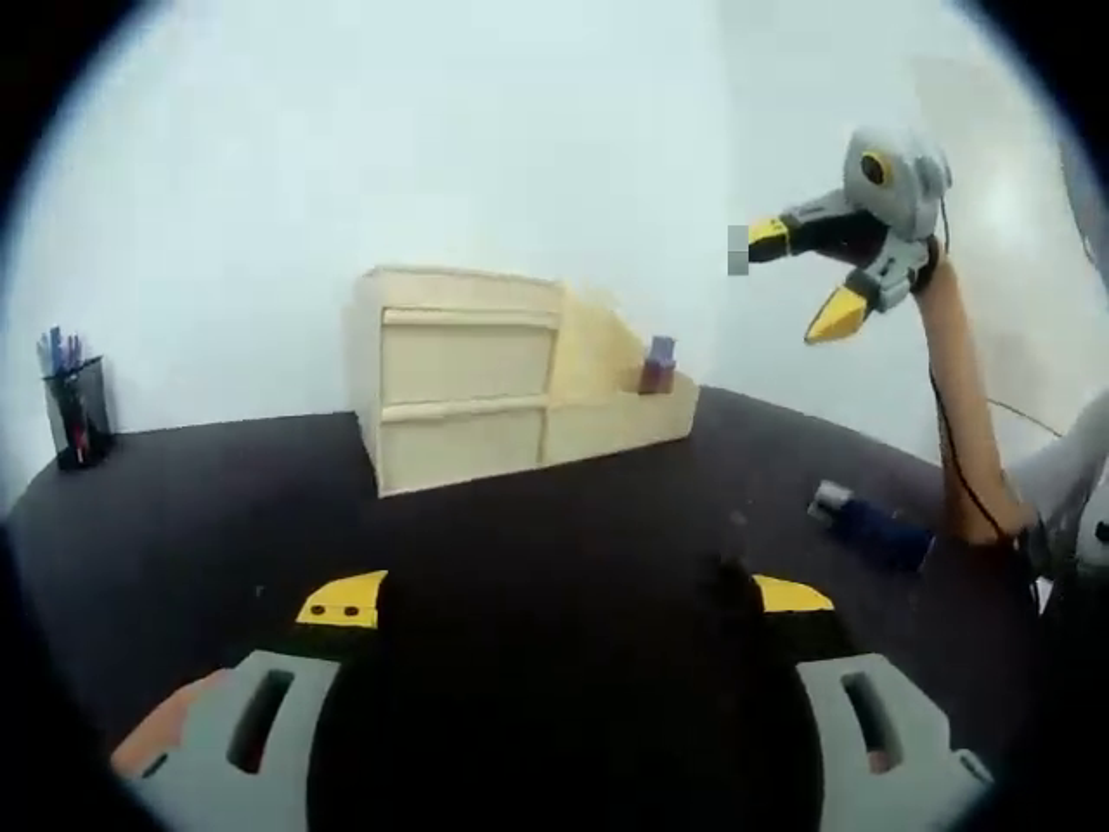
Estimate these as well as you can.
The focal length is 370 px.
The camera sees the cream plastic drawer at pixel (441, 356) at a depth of 22.2 centimeters.
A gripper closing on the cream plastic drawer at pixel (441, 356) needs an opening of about 5.8 centimeters.
